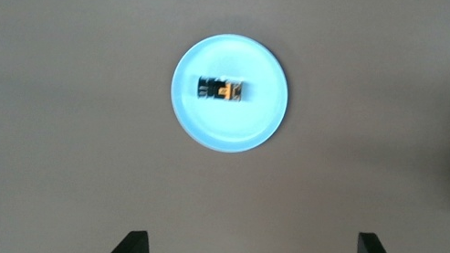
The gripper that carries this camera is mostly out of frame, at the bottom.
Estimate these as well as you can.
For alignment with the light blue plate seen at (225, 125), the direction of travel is left.
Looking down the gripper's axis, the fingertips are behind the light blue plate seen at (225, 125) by 41.7 centimeters.
